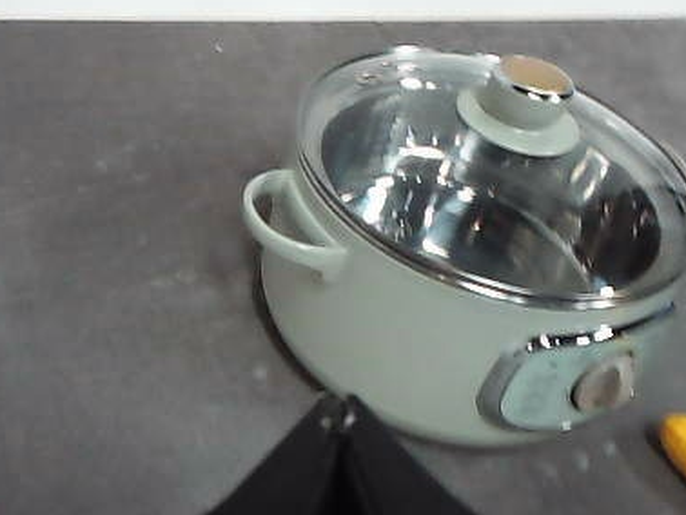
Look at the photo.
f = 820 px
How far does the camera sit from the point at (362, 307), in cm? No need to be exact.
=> Estimated at 42 cm.
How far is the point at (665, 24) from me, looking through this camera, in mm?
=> Approximately 1052 mm.
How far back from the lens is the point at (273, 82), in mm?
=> It's roughly 750 mm from the lens.
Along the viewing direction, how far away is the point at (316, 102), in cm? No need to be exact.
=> 48 cm or so.
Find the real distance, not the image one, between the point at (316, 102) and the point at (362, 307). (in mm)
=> It comes to 133 mm.
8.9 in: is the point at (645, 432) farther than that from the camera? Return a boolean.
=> true
